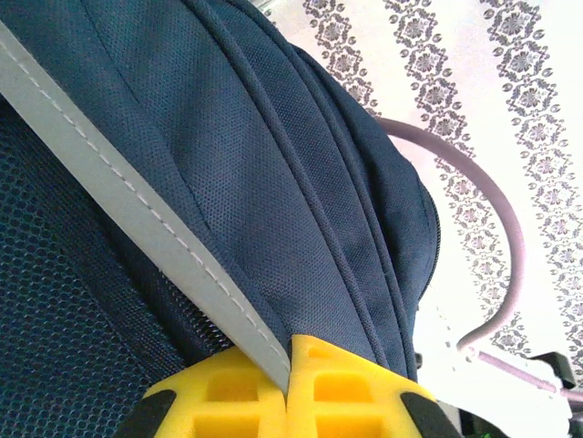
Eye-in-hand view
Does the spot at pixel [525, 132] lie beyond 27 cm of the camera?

Yep.

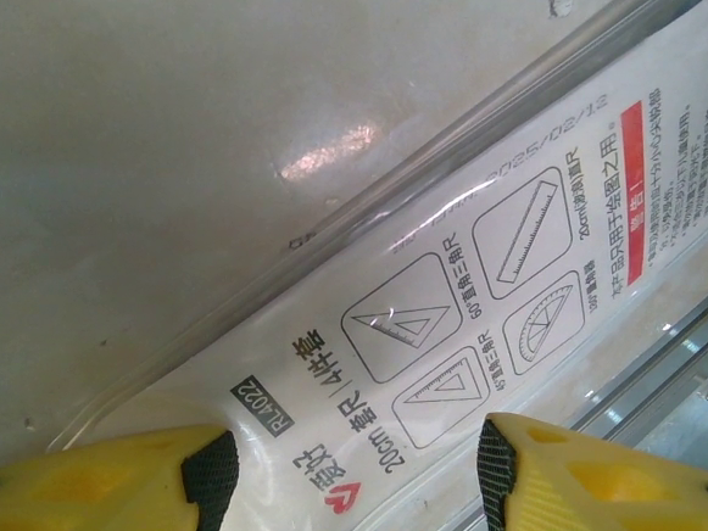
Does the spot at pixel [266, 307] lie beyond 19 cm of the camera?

Nope.

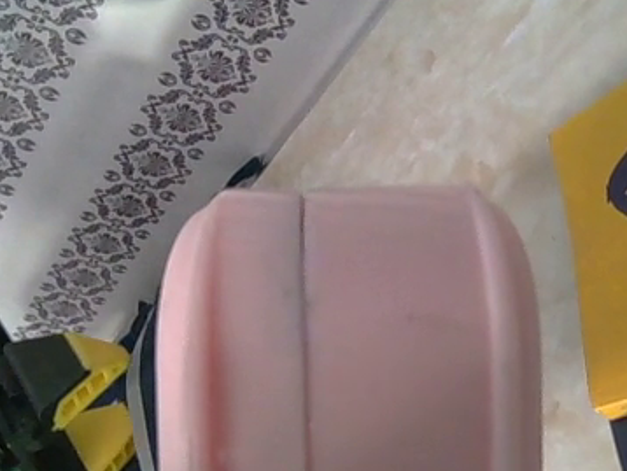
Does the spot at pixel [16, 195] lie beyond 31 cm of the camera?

Yep.

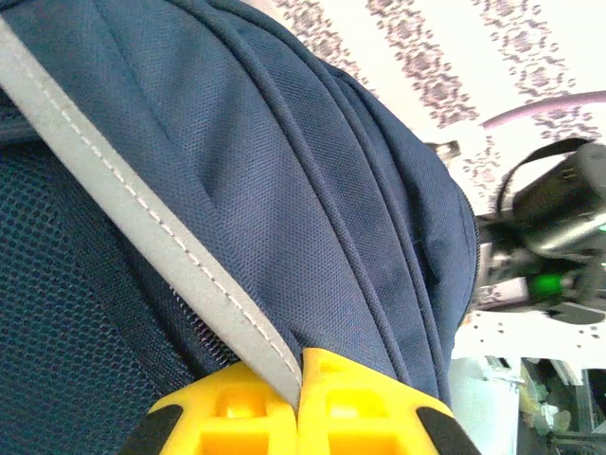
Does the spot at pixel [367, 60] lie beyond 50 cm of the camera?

Yep.

